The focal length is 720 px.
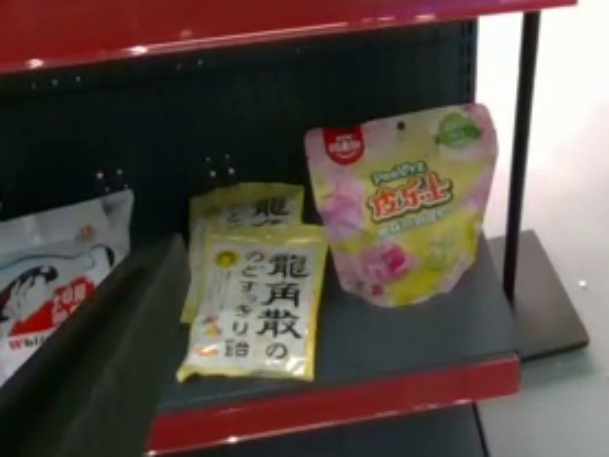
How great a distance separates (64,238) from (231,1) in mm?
475

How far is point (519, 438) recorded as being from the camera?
3.813 ft

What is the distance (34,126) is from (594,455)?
0.953 metres

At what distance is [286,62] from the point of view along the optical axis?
805 millimetres

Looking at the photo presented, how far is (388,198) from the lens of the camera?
0.672 metres

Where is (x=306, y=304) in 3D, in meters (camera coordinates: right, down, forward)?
(0.005, 0.079, 0.743)

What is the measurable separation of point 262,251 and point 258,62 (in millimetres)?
201

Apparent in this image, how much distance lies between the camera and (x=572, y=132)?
5.495 ft

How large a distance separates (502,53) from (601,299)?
84.6 cm

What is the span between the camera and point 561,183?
157.8 cm

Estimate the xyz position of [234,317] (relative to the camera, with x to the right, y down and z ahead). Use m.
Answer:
(-0.067, 0.091, 0.739)

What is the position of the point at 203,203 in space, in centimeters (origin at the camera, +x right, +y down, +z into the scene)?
(-11.3, -2.7, 87.7)

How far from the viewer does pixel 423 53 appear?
0.808m

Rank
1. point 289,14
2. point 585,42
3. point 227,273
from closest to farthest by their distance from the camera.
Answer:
point 289,14
point 227,273
point 585,42

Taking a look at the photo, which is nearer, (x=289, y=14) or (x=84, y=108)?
(x=289, y=14)

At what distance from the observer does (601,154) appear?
1.624 meters

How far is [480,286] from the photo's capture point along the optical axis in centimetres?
75.9

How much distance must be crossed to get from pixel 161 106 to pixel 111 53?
428mm

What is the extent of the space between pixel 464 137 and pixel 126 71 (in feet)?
1.209

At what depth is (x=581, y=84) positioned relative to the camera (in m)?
1.774

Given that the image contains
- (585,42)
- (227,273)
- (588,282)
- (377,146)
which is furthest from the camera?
(585,42)

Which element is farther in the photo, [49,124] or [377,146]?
[49,124]

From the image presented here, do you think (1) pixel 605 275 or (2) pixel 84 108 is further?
(1) pixel 605 275
